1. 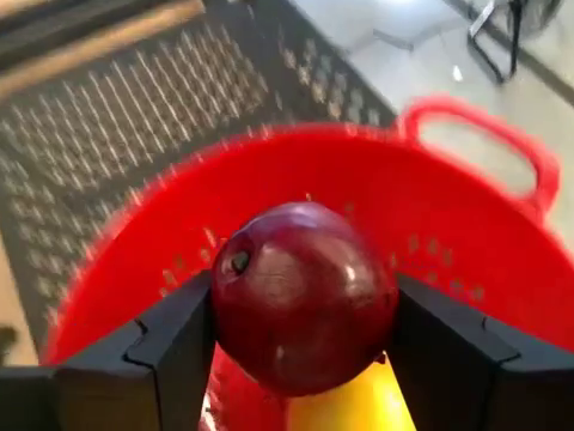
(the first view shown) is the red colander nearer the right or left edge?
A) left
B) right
B
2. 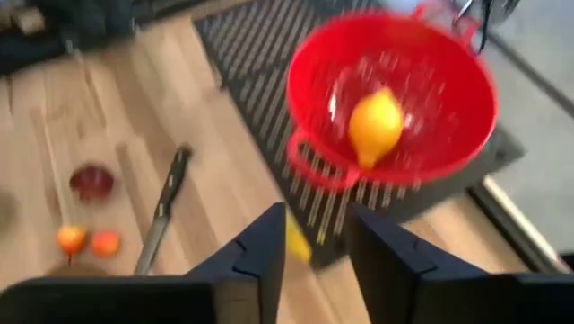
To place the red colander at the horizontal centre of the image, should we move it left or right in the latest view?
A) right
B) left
B
